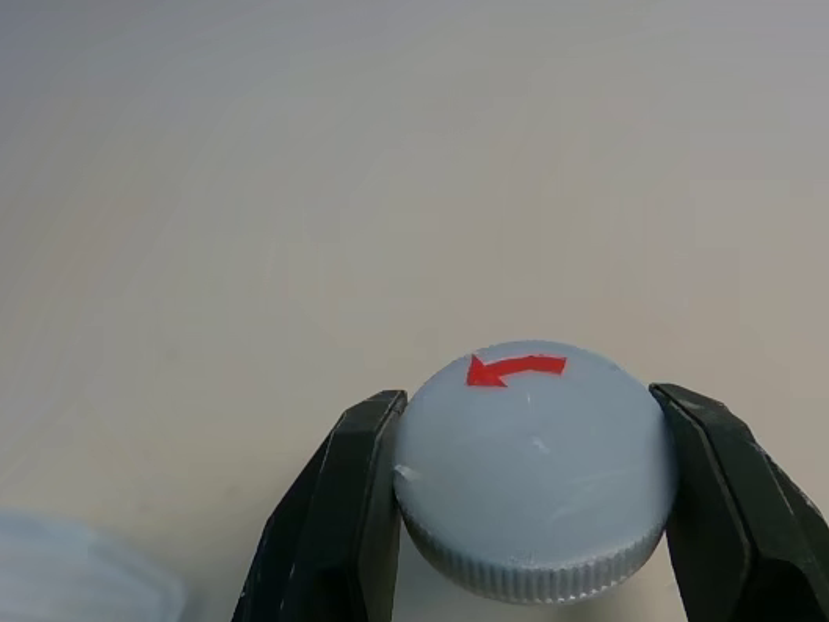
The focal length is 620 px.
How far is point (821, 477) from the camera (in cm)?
16.5
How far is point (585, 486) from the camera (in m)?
0.103
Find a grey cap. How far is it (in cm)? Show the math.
Location: (536, 475)
Edge pixels: (395, 472), (674, 472)
Span in the image = 674 - 395 = 279 px
Real span ~ 4.9 cm
Depth = focal length * real span / span in the image = 620 * 4.9 / 279 = 10.9 cm
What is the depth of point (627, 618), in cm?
14.8
